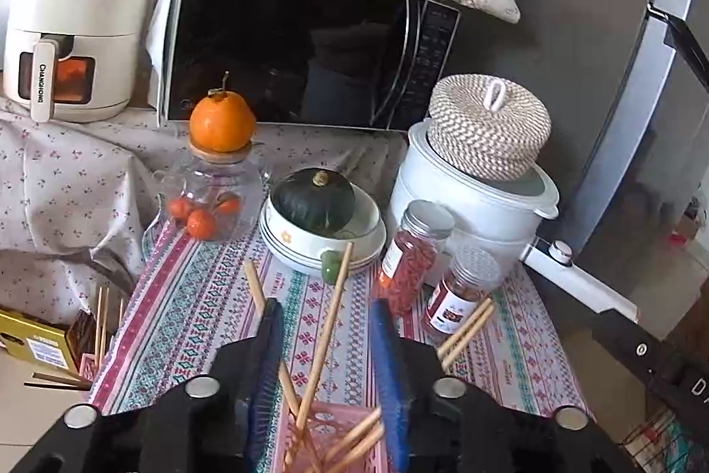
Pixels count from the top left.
1. Distance, the white bowl located at [364, 229] to the squash located at [316, 199] (m)? Roughly is fine. Leave out the unit.
0.08
2. What's the z-distance of the squash located at [316, 199] from the camera (m)? Roughly is fine. Leave out the unit.
0.51
3. What width must the gripper clear to close on the squash located at [316, 199] (m)? Roughly is fine. Leave out the unit.
0.10
